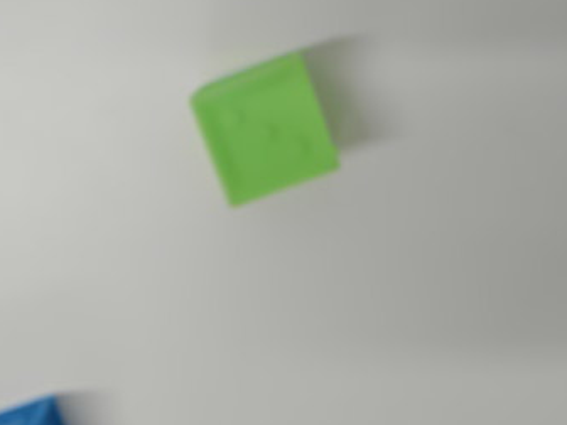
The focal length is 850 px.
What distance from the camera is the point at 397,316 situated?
0.456m

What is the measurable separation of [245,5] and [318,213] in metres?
0.110

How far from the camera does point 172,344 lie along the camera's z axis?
456 mm

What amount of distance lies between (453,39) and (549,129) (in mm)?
67

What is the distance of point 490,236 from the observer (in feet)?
1.469

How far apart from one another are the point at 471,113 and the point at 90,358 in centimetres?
23.7

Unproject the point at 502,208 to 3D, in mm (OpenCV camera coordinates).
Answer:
(112, -2, 445)

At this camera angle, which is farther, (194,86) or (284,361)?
(284,361)

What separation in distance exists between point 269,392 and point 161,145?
5.73 inches

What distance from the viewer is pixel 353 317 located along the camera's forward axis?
1.493 ft

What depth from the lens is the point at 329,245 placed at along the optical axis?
1.465ft

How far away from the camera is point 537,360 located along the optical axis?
0.462 metres

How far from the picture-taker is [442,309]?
45.5 centimetres

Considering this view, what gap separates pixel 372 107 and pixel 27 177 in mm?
179

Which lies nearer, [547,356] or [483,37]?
[483,37]

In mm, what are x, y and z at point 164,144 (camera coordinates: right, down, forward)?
(-61, -35, 434)

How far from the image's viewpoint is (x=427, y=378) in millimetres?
463

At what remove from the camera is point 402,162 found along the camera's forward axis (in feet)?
1.439

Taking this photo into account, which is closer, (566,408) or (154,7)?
(154,7)

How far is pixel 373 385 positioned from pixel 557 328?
101mm

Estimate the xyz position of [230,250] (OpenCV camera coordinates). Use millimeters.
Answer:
(-28, 20, 446)
